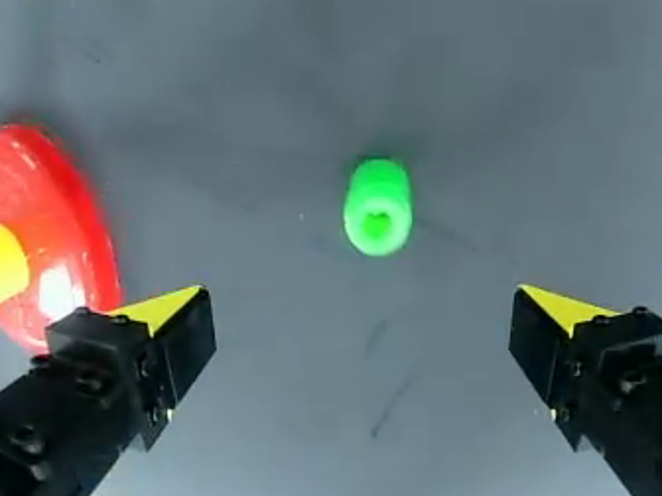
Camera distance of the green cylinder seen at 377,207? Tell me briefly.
141 mm.
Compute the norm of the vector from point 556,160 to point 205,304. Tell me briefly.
Roughly 164 mm.
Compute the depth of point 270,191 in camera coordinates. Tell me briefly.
It's roughly 201 mm from the lens.
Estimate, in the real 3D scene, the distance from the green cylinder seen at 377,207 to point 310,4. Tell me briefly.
About 101 mm, straight-line.
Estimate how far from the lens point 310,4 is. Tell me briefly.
Point 310,4 sits about 164 mm away.
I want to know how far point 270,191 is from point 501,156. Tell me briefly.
About 111 mm, straight-line.
